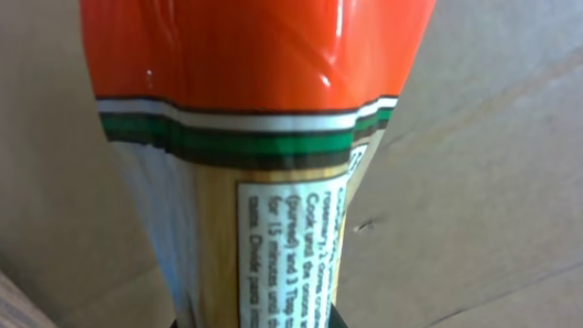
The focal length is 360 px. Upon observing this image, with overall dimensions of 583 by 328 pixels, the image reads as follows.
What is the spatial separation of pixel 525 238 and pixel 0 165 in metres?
0.341

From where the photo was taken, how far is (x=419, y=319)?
0.844 feet

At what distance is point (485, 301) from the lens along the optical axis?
0.252 metres

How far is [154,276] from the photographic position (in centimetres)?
24.3

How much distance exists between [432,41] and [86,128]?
0.208 m

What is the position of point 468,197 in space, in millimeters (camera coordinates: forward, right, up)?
(228, 109, -21)

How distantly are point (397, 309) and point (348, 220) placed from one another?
0.259 feet

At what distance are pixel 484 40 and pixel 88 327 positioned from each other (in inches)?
12.60

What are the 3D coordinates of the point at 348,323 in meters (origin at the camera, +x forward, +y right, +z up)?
(0.258, 0.041, -0.114)

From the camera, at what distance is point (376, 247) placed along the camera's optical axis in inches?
9.38

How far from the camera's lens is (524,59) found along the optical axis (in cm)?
20.2

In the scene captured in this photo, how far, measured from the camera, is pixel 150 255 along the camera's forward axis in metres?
0.238

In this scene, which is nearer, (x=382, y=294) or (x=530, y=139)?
(x=530, y=139)

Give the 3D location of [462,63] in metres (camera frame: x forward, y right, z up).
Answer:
(0.202, 0.093, 0.055)

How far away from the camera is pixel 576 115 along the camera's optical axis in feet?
0.693

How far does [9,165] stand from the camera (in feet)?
0.715

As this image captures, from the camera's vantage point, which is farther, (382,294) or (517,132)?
(382,294)

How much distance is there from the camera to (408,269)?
0.244 metres

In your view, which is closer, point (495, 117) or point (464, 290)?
point (495, 117)

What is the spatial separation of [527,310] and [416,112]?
165 millimetres

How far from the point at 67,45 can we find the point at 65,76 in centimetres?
1.8
